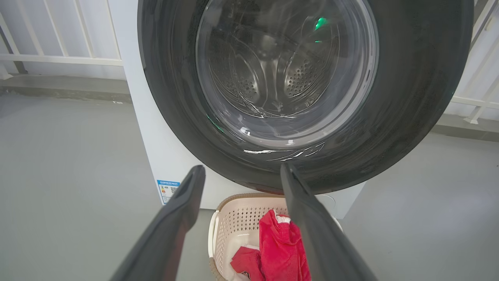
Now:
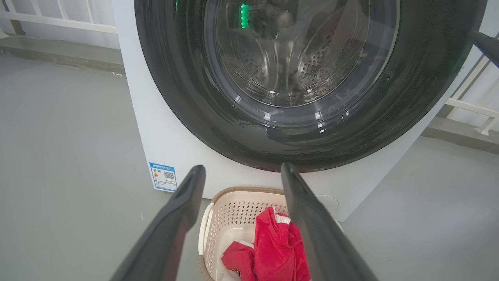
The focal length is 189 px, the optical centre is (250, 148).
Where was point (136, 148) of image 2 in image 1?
[141, 169]
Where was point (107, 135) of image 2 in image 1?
[113, 160]
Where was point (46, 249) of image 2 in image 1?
[66, 269]
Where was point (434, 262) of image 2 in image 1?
[436, 250]
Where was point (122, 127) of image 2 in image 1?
[127, 151]
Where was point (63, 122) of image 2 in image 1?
[72, 151]
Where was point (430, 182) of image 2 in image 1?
[425, 174]
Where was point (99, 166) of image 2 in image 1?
[108, 188]
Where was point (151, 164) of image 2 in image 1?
[158, 181]
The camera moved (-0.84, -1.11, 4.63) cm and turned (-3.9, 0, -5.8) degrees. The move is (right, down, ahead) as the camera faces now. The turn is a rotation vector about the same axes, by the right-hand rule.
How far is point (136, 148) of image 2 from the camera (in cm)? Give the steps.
In image 1: (141, 169)
Lens distortion: small
Corrected for the turn = (141, 169) rotated by (3.9, 0, 5.8) degrees = (140, 145)
Disparity in x = 140 - 136 = 4 px, too small to triangulate
Depth by eye ≈ 66.0 cm
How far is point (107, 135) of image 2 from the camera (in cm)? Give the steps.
In image 1: (113, 160)
Lens distortion: small
Corrected for the turn = (113, 160) rotated by (3.9, 0, 5.8) degrees = (113, 133)
Disparity in x = 113 - 107 = 6 px, too small to triangulate
Depth by eye ≈ 66.8 cm
